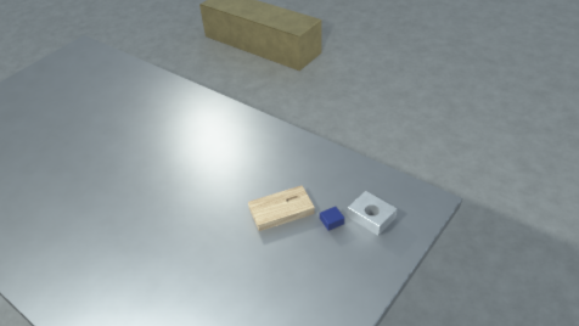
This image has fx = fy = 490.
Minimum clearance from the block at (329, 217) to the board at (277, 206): 16 millimeters
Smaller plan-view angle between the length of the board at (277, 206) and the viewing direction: 72 deg
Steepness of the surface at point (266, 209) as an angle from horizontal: 0 deg
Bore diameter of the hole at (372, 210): 27 millimeters
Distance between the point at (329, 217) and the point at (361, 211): 61 millimeters
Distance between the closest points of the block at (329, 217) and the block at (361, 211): 14 millimeters
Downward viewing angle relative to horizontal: 43 deg
